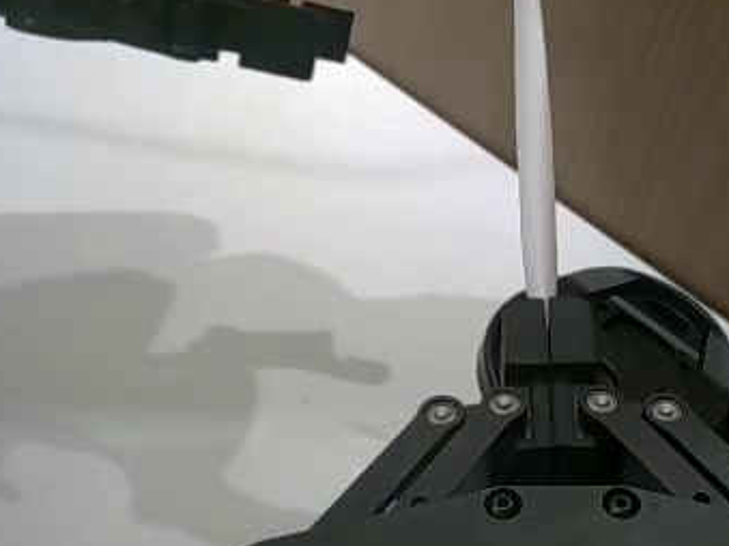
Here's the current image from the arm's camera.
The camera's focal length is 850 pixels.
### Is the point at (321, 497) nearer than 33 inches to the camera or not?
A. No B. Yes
B. Yes

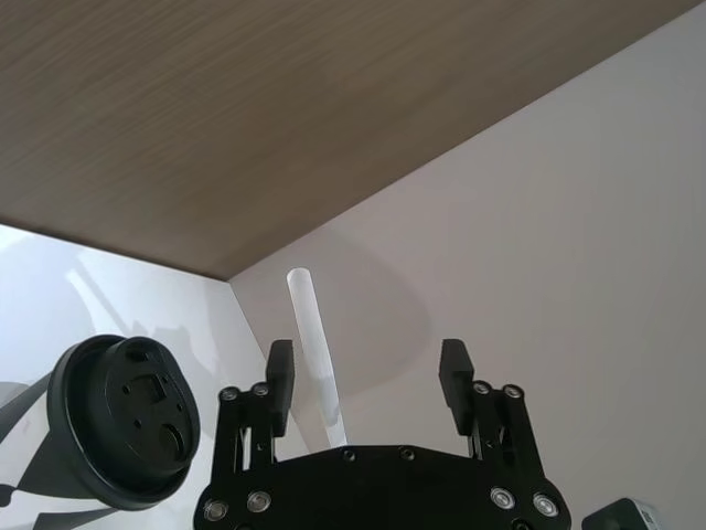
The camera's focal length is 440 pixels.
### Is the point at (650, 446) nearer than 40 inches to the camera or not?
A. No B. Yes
B. Yes

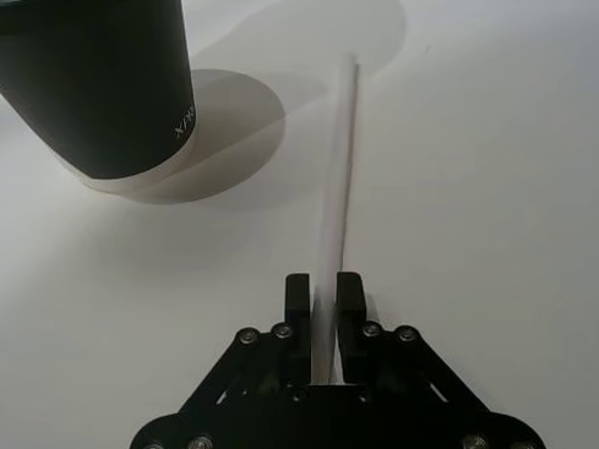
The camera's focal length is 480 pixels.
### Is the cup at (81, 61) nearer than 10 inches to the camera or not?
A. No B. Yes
B. Yes

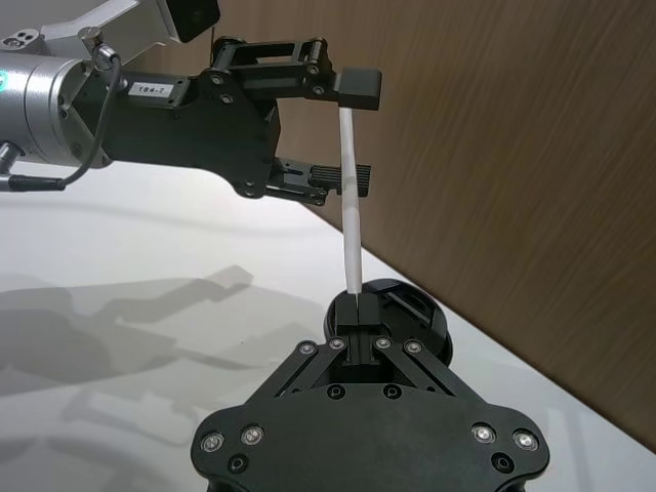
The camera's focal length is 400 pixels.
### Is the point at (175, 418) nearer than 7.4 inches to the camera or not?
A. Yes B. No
B. No

